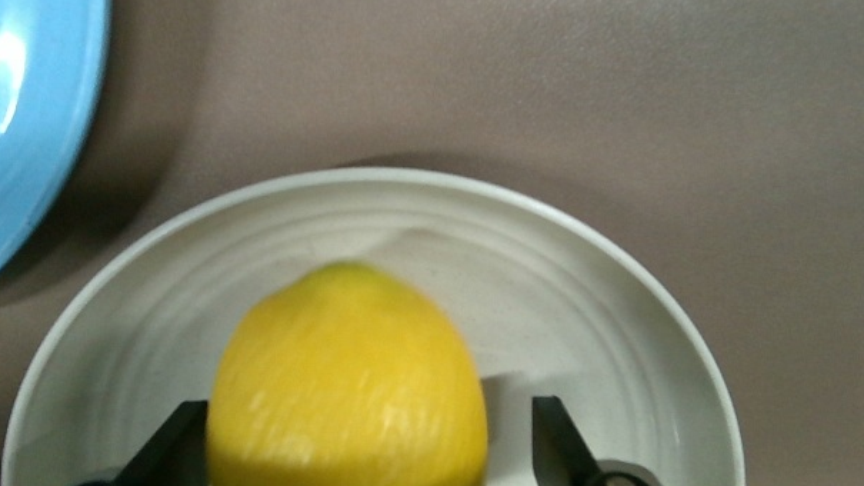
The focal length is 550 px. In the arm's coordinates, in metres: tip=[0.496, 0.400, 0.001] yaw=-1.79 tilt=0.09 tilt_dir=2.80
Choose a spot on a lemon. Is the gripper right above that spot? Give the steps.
Lemon: pixel (347, 412)
Going straight down, the gripper lands at: (374, 406)
Offset right in the image ~ -0.004 m
Offset up in the image ~ 0.019 m
Image right, in the arm's axes = (cos(yaw), sin(yaw)) = (cos(-1.79), sin(-1.79)) = (-0.217, -0.976)
Image up, in the arm's axes = (-sin(yaw), cos(yaw)) = (0.976, -0.217)
Move = offset right * image right + offset up * image up = -0.004 * (-0.217, -0.976) + 0.019 * (0.976, -0.217) = (0.019, 0.000) m
Target = tip + move = (0.496, 0.400) + (0.019, 0.000) = (0.515, 0.400) m
Length of the move = sqrt(0.019**2 + 0.000**2) = 0.019 m
Lined up (within 0.02 m)? 0.019 < 0.02, so yes
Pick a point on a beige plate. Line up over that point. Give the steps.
Beige plate: pixel (606, 288)
Going straight down, the gripper lands at: (374, 406)
Offset right in the image ~ 0.069 m
Offset up in the image ~ 0.034 m
Image right, in the arm's axes = (cos(yaw), sin(yaw)) = (cos(-1.79), sin(-1.79)) = (-0.217, -0.976)
Image up, in the arm's axes = (-sin(yaw), cos(yaw)) = (0.976, -0.217)
Move = offset right * image right + offset up * image up = 0.069 * (-0.217, -0.976) + 0.034 * (0.976, -0.217) = (0.018, -0.075) m
Target = tip + move = (0.496, 0.400) + (0.018, -0.075) = (0.514, 0.325) m
Length of the move = sqrt(0.018**2 + (-0.075)**2) = 0.077 m
Lined up already (within 0.02 m)? 0.077 >= 0.02, so no
